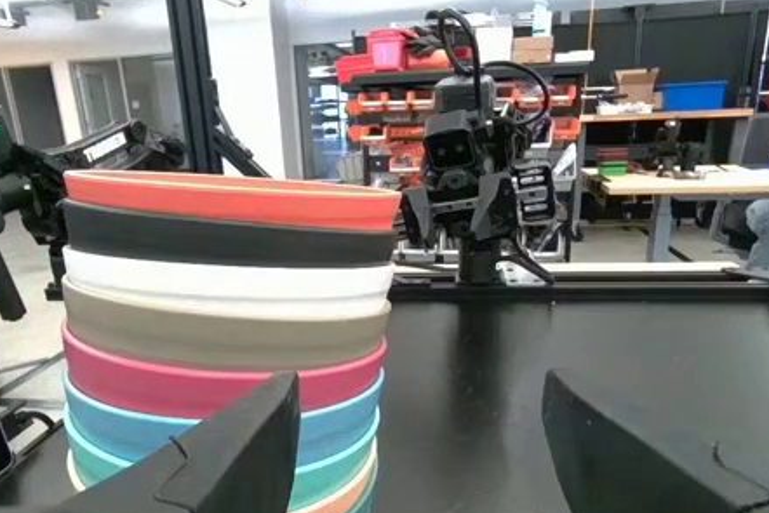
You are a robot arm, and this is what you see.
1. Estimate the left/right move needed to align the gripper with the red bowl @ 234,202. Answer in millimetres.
56mm left, more or less.
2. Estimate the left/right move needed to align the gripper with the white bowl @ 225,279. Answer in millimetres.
63mm left, more or less.
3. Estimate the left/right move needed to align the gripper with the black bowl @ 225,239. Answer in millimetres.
61mm left, more or less.
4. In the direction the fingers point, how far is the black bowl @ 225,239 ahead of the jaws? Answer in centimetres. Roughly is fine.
Roughly 10cm.
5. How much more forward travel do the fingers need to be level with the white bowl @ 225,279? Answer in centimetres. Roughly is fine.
Roughly 10cm.
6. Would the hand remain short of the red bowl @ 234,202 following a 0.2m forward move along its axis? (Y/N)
N
